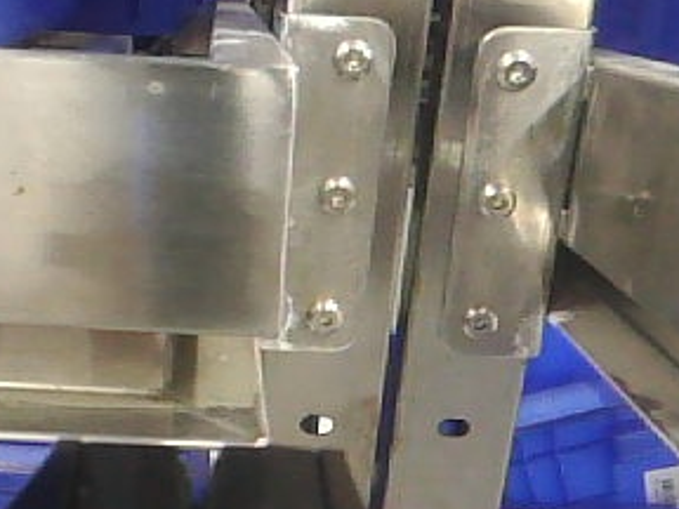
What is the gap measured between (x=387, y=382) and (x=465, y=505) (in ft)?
0.184

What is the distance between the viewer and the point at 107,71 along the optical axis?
26.7cm

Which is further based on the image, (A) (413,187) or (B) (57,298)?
(A) (413,187)

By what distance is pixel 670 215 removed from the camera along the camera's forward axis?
343 millimetres

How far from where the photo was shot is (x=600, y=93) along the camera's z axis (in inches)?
15.39

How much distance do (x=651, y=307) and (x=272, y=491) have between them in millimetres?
267

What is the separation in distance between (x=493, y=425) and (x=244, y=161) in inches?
8.46

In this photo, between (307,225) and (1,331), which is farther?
(307,225)

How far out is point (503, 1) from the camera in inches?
16.52

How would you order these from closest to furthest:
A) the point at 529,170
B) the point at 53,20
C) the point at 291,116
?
the point at 291,116 → the point at 529,170 → the point at 53,20

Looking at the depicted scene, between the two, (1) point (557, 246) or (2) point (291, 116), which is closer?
(2) point (291, 116)

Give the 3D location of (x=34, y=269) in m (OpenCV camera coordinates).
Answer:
(-0.074, 0.004, 0.276)

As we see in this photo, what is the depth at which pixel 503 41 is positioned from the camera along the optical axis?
374mm

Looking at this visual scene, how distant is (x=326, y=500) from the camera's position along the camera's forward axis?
104 millimetres

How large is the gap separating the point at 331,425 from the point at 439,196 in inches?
4.90

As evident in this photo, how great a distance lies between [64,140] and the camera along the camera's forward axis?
268 millimetres

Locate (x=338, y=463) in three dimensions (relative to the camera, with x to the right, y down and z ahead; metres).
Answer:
(0.000, 0.021, 0.116)

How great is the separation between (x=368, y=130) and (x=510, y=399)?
0.118m

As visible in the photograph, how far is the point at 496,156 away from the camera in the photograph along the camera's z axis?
0.395 meters

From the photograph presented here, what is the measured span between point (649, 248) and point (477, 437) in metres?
0.127

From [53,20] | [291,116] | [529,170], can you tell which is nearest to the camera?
[291,116]

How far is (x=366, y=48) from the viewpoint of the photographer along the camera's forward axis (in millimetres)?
402

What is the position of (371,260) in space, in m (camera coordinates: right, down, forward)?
(0.012, 0.002, 0.446)
